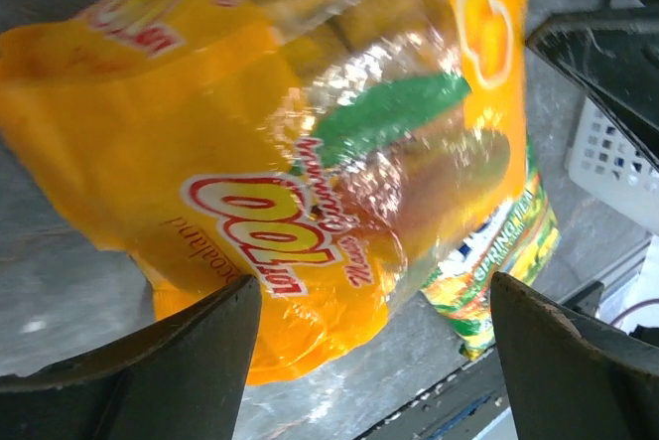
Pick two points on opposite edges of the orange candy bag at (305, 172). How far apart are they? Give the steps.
Actual span ~ 16.1 cm
Opposite edges: (54, 205), (526, 144)
Span in pixels = sqrt((526 - 54)**2 + (205 - 144)**2) = 476 px
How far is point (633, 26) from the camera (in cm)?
13.2
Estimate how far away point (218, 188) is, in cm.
10.9
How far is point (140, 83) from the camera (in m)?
0.095
